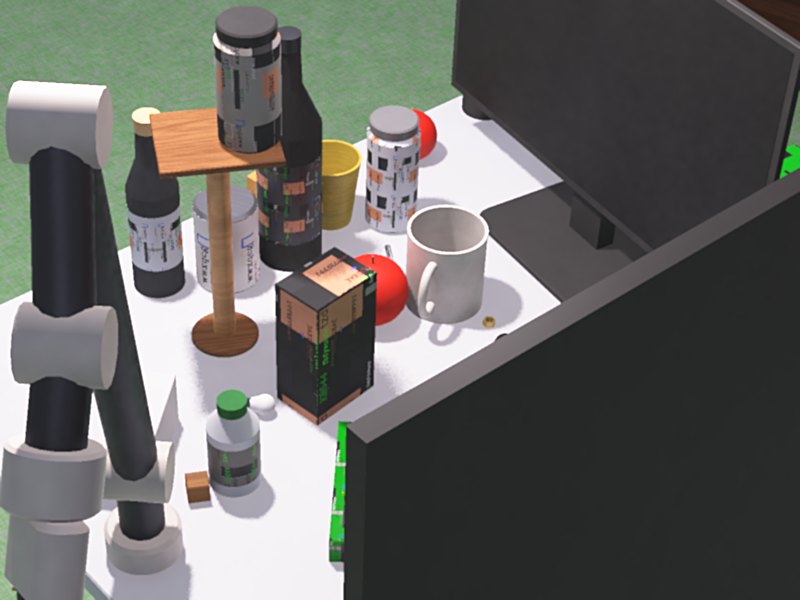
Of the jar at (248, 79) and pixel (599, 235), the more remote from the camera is pixel (599, 235).
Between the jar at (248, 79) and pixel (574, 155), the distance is 49 cm.
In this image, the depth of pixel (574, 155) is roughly 191 cm.
